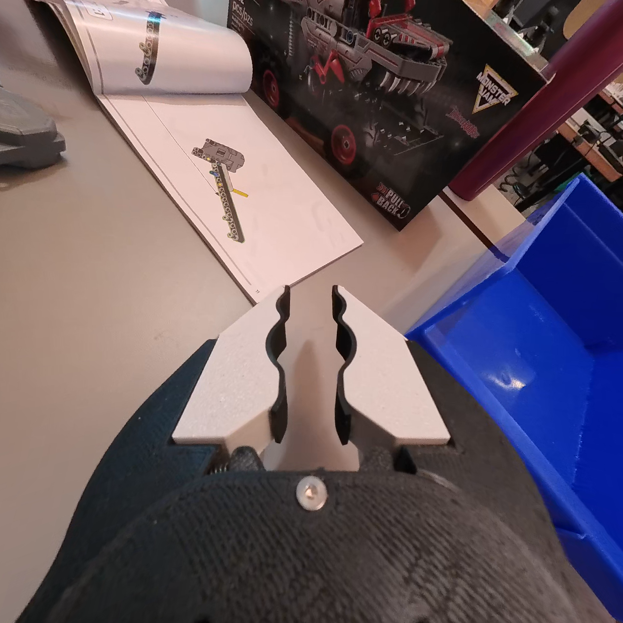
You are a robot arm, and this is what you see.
The distance from the camera to the blue bin at (522, 354) is 27.0 cm.
Between the spot at pixel (311, 250) and the spot at pixel (528, 116), the more distant from the lens is the spot at pixel (528, 116).
Comparing how far the spot at pixel (214, 108) and the spot at pixel (137, 128) are from the camera, the farther is the spot at pixel (214, 108).
The spot at pixel (332, 430) has a depth from the camera of 16.1 cm.
The camera sees the spot at pixel (418, 308) at a depth of 24.0 cm.
The distance between the lens and the spot at pixel (460, 572) is 4.1 cm.
